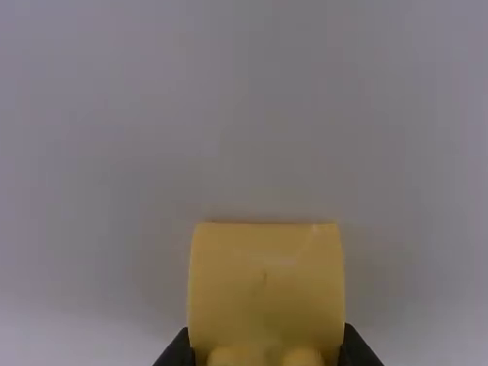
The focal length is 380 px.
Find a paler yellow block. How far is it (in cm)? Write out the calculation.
Pixel: (267, 286)
Endpoints: (189, 329), (342, 330)
Apparent span = sqrt((342 - 189)**2 + (330 - 329)**2) = 153 px
Real span ~ 3.1 cm
Depth = focal length * real span / apparent span = 380 * 3.1 / 153 = 7.7 cm
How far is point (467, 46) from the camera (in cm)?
6.5
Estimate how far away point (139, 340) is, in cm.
10.9
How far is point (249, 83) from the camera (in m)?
0.07
